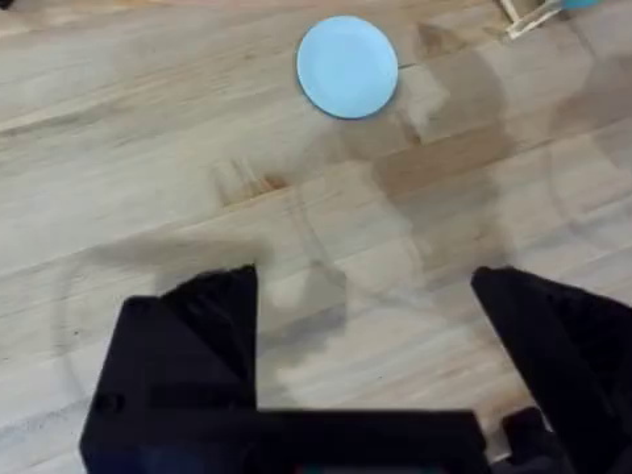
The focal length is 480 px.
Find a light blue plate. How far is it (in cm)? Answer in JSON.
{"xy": [346, 59], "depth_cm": 53.0}
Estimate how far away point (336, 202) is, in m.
0.522
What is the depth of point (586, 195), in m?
0.569
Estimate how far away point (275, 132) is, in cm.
51.7
